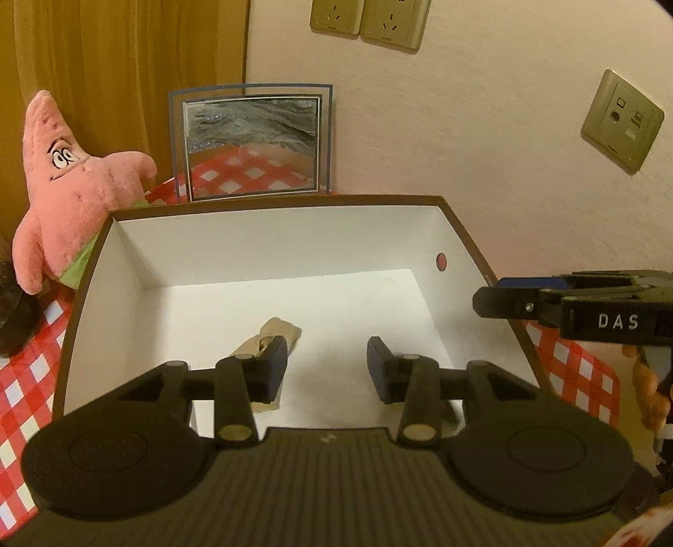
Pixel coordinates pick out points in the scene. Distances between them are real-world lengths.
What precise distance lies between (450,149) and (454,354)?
0.805 feet

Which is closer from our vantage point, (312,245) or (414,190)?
(312,245)

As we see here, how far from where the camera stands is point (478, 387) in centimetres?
7.5

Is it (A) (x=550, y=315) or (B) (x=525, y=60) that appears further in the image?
(B) (x=525, y=60)

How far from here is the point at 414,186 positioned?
41.6 centimetres

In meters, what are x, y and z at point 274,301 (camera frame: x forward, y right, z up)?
(0.342, -0.059, -0.039)

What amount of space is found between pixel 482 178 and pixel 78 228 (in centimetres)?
46.2

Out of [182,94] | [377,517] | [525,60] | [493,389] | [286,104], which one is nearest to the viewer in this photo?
[377,517]

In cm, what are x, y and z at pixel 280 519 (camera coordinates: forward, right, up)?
(3.7, -0.7, -4.0)

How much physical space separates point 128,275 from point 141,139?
0.24 meters

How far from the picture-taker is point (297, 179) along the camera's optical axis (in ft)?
1.41

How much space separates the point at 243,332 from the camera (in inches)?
12.25

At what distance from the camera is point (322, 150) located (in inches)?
16.47

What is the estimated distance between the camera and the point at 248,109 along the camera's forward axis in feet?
1.19

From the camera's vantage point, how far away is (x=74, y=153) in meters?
0.26

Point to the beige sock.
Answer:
(282, 328)

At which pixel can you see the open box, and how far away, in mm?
(269, 209), 282 mm

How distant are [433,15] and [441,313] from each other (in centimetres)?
35.0

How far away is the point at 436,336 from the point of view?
1.094 ft
